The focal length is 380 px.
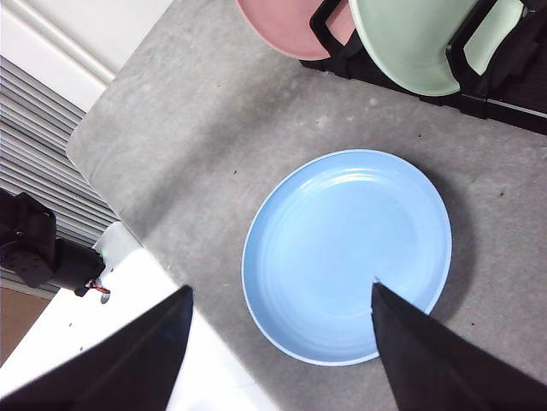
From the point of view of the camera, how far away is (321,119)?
45.3cm

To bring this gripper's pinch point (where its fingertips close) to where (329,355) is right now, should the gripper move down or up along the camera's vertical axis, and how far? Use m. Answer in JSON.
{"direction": "down", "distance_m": 0.093}

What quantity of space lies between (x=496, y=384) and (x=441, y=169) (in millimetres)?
306

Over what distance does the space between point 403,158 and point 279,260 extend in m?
0.16

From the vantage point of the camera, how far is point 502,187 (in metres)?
0.32

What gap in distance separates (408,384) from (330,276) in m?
0.27

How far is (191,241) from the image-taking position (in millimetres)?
482

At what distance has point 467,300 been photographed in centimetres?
29.4

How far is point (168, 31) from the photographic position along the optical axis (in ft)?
2.53

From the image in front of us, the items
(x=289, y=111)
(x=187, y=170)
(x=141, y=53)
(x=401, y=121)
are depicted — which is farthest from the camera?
(x=141, y=53)

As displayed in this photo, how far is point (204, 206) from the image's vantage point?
0.50 m

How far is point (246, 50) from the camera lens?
59.6 cm

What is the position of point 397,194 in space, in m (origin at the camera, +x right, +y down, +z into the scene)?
(0.106, -0.009, 0.350)

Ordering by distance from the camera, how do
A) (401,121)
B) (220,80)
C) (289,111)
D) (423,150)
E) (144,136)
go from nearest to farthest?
(423,150) → (401,121) → (289,111) → (220,80) → (144,136)

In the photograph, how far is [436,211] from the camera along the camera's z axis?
0.32 m

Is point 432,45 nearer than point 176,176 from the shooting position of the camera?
Yes

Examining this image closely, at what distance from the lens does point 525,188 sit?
12.01 inches

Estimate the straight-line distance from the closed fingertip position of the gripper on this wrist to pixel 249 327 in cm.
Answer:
28.0

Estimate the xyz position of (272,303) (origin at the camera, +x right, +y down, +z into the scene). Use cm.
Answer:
(-0.8, 9.4, 36.8)

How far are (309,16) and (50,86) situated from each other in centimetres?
124.6

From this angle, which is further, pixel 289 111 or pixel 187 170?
pixel 187 170

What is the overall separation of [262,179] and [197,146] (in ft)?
0.49

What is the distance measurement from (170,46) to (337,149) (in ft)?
1.58

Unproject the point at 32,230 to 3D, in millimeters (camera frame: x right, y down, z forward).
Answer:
(-297, 31, 465)

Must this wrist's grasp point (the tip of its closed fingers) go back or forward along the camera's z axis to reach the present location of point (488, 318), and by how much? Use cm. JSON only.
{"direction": "forward", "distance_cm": 15.9}

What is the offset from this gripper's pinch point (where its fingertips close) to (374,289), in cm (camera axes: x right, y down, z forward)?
(2.8, -0.4, -0.6)

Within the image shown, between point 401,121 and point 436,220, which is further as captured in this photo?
point 401,121
